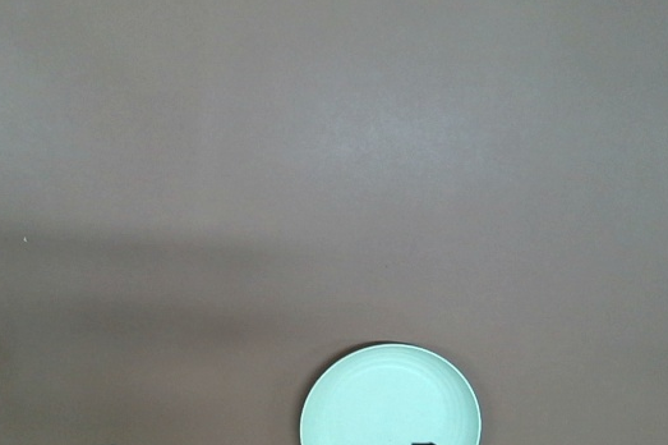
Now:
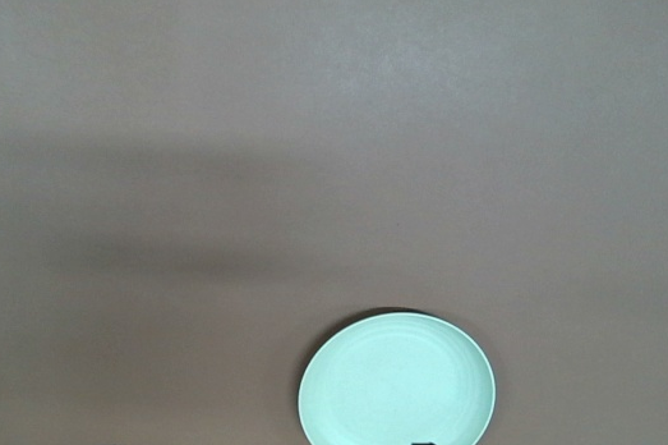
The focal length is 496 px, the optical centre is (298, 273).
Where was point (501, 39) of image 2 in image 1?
[465, 111]
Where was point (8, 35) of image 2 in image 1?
[59, 110]
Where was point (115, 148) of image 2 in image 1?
[142, 202]
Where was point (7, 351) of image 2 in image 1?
[32, 384]
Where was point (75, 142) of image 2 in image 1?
[109, 196]
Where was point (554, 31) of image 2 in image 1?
[509, 105]
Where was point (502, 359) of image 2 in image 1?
[486, 390]
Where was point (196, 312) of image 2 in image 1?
[207, 347]
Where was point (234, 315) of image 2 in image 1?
[241, 349]
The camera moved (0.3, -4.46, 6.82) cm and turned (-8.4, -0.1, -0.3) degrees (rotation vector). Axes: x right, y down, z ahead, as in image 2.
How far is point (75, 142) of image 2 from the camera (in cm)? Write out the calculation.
Same point in image 1: (109, 196)
Lens distortion: small
Corrected for the turn = (109, 196) rotated by (8.4, 0.1, 0.3) degrees = (104, 118)
Parallax in x = 104 - 75 = 29 px
Pixels from centre = 104 - 298 = -194 px
Depth = (focal length * move right - pixels from centre * move ahead) / parallax = (496 * 0.3 - (-194) * 6.82) / 29 = (148.8 - (-1323.08)) / 29 = 1471.88 / 29 = 50.8 cm
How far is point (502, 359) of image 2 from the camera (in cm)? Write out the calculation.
Same point in image 1: (486, 390)
Lens distortion: small
Corrected for the turn = (486, 390) rotated by (8.4, 0.1, 0.3) degrees = (482, 316)
Parallax in y = 316 - 359 = -43 px
Pixels from centre = 316 - 273 = 43 px
Depth = (focal length * move down - pixels from centre * move ahead) / parallax = (496 * (-4.46) - 43 * 6.82) / (-43) = (-2212.16 - 293.26) / (-43) = -2505.42 / (-43) = 58.3 cm
